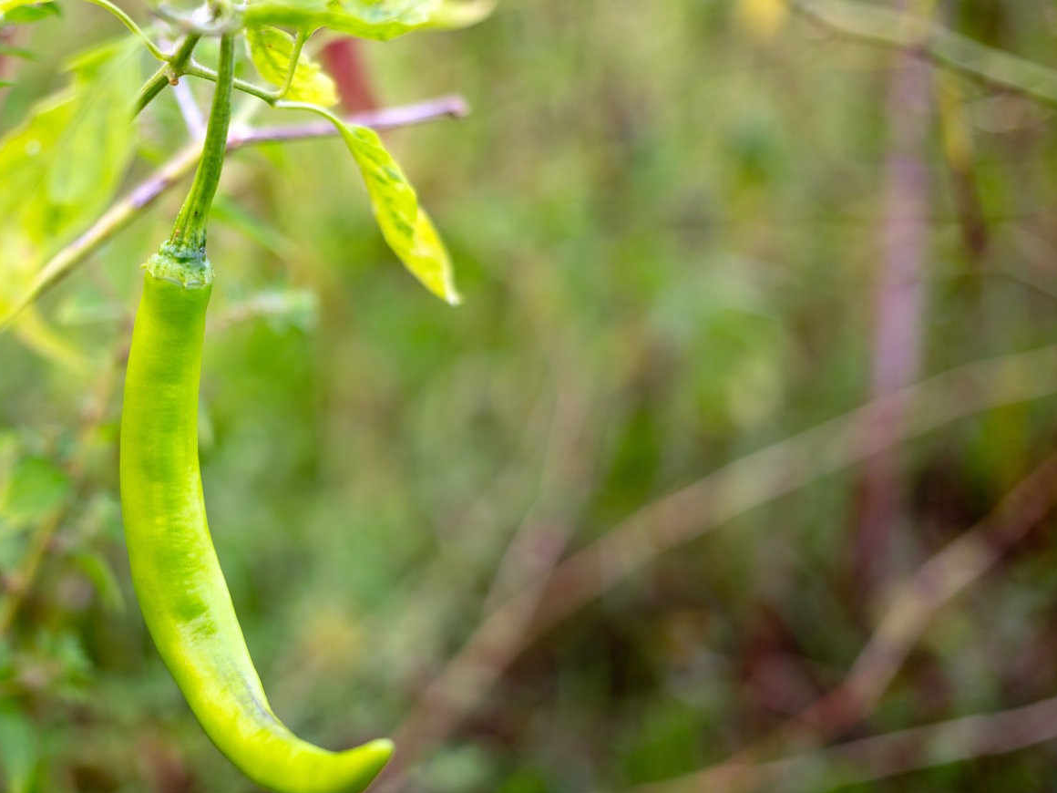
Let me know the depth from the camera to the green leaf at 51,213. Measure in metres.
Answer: Estimated at 0.220 m.
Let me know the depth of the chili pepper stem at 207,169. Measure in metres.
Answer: Estimated at 0.192 m.
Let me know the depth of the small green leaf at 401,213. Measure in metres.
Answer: Estimated at 0.229 m.
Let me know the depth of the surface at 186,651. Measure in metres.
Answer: Estimated at 0.210 m.
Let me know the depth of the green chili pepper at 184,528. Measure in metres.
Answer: Estimated at 0.212 m.
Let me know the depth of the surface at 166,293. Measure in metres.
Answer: Estimated at 0.203 m.
